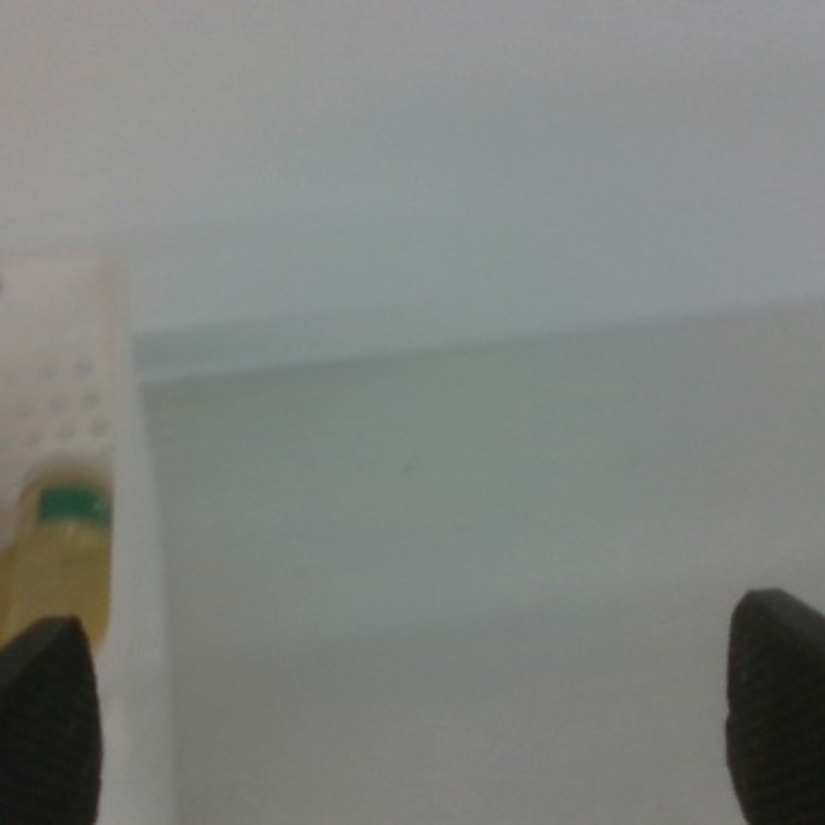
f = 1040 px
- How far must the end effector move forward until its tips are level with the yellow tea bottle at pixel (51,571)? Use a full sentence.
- The along-axis distance from the fingertips to the yellow tea bottle at pixel (51,571) works out to 0.256 meters.
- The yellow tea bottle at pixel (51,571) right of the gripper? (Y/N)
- N
